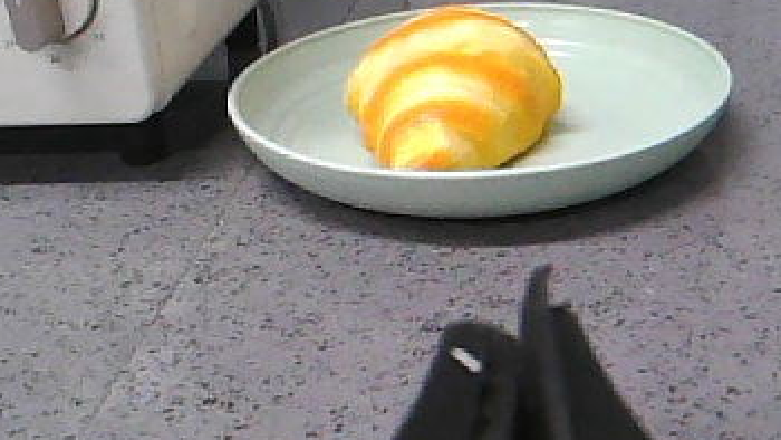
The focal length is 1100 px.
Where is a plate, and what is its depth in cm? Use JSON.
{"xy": [645, 83], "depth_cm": 46.8}
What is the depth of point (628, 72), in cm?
48.3
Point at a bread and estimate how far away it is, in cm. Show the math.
Pixel: (458, 88)
Edge pixels: (346, 88), (561, 88)
Size in pixels = 561 − 346 = 215 px
True size ≈ 8.2 cm
Depth = focal length × true size ÷ size in pixels = 1100 × 8.2 ÷ 215 = 42.0 cm
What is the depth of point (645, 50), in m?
0.485
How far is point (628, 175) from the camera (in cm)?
36.7
